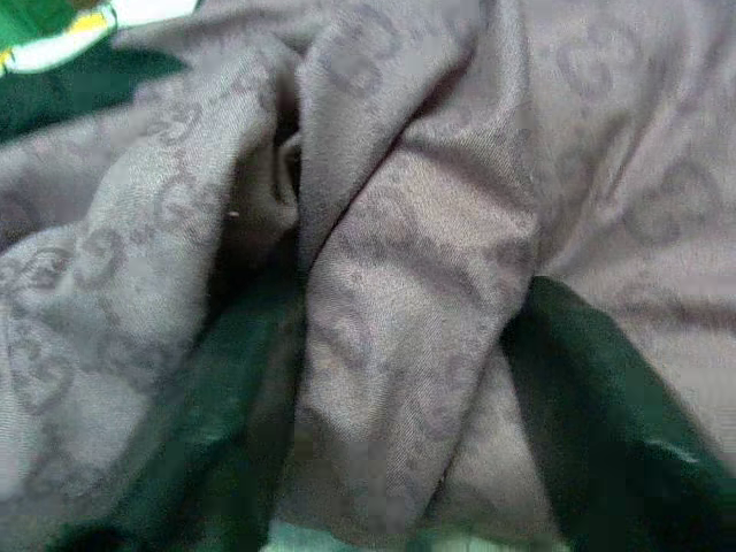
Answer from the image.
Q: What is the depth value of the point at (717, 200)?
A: About 9.8 cm.
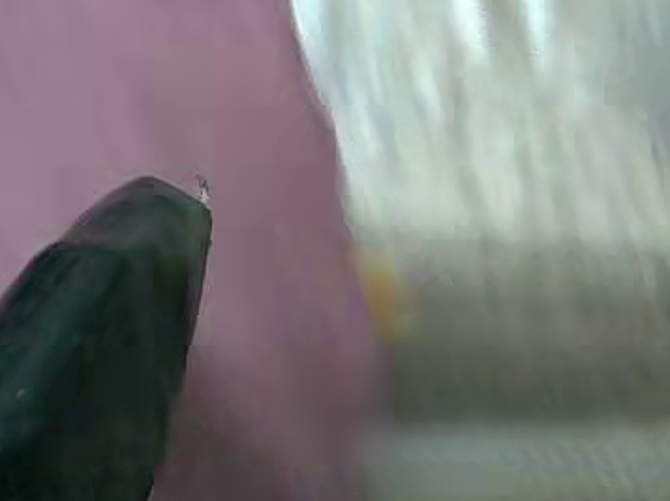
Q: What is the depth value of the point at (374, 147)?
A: About 24.0 cm.
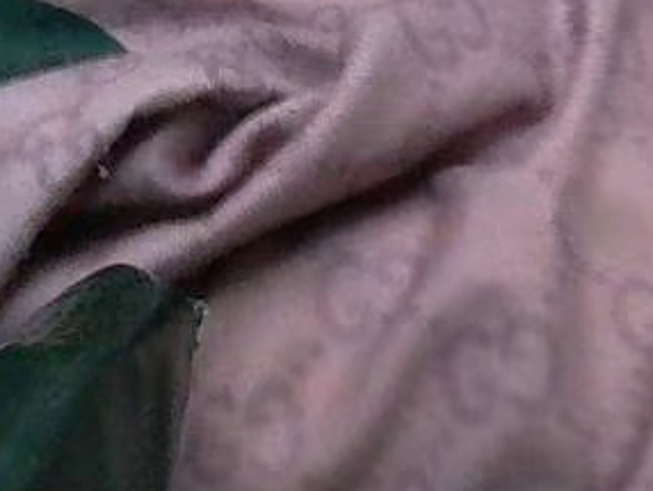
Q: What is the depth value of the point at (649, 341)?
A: About 12.2 cm.
